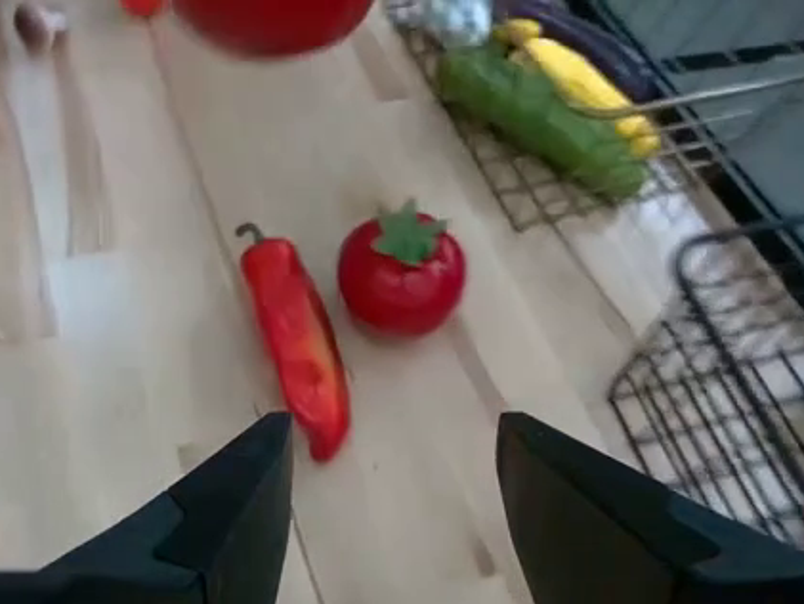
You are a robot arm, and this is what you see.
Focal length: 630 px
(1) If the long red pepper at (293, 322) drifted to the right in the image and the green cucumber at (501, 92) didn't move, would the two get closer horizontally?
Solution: yes
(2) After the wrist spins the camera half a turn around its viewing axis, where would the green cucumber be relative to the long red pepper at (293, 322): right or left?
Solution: left
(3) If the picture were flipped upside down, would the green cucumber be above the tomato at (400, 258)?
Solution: no
